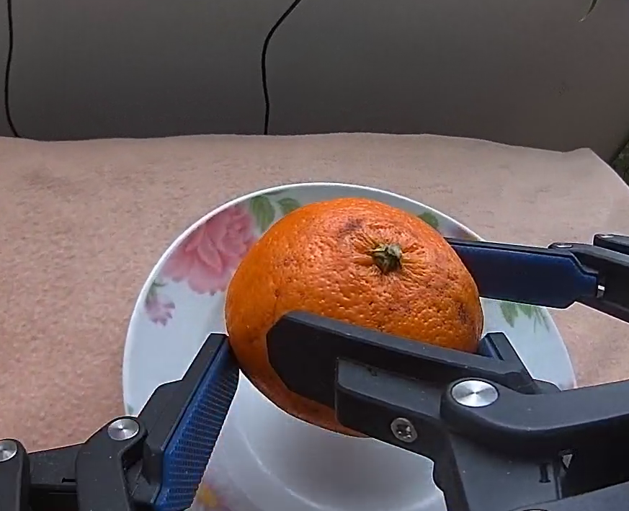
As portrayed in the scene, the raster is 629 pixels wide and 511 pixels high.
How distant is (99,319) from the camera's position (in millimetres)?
166

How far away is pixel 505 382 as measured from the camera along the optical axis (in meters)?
0.06

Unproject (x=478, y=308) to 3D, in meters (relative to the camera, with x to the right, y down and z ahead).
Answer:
(0.043, 0.014, 0.110)

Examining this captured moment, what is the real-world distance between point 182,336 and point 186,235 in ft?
0.13

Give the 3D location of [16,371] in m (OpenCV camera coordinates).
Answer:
(-0.118, 0.047, 0.141)

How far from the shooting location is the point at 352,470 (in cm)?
15.2

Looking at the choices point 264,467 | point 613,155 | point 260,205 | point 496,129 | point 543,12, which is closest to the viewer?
point 264,467

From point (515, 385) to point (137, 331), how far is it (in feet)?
0.38

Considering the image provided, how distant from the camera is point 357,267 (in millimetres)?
101

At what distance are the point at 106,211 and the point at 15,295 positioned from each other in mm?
62

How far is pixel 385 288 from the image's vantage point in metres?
0.10

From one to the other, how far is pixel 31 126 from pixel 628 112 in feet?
2.77

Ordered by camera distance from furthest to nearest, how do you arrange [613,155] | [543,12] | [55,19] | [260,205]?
[613,155], [543,12], [55,19], [260,205]

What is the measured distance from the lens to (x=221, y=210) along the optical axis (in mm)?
177

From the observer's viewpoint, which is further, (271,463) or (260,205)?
(260,205)

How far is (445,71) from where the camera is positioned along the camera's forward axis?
43.1cm

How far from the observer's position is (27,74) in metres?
0.29

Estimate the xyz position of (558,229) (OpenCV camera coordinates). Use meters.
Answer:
(0.175, -0.017, 0.285)

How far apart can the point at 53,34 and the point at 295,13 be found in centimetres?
20.5

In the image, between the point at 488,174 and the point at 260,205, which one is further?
the point at 488,174

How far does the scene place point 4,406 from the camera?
0.431ft

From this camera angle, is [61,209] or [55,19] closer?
[61,209]

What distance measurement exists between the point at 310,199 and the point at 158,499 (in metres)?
0.15
